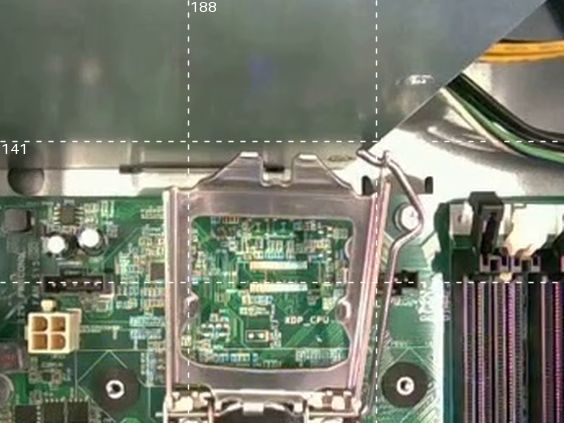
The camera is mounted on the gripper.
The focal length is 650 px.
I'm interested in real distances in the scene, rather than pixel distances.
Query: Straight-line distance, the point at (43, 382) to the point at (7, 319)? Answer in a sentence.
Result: I get 1.9 centimeters.
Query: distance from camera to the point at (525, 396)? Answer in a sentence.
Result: The depth is 17.3 centimeters.
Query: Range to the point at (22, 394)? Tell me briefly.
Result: Around 15.7 centimeters.
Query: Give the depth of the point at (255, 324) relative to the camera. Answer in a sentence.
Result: It's 16.6 centimeters away.
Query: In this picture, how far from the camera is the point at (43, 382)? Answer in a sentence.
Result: The depth is 15.8 centimeters.
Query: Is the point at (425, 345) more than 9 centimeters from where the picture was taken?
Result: Yep.
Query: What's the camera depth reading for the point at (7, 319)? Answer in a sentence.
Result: The camera is 15.9 centimeters from the point at (7, 319).
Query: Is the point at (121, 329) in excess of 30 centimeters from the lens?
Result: Nope.
